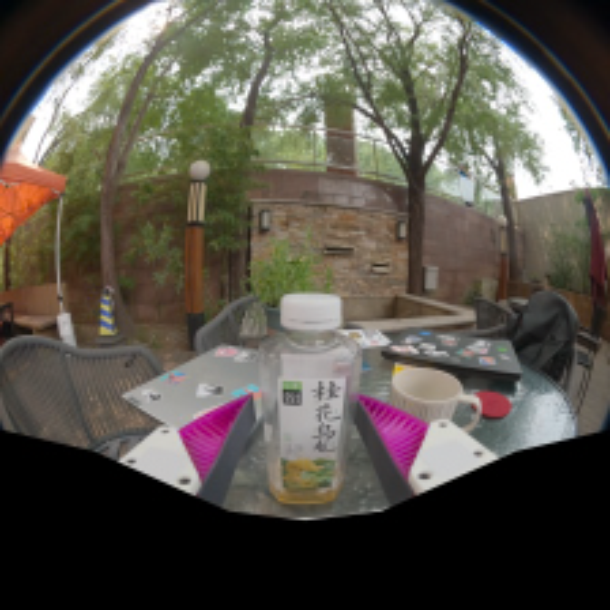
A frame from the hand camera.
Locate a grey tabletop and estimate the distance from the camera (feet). x=249, y=472, 0.7 ft
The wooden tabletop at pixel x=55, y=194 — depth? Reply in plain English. I can't see the wooden tabletop here.
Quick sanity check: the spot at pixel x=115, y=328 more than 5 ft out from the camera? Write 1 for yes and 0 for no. 1
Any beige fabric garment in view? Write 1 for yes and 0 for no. 0
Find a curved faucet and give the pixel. The camera can't see the curved faucet from here.
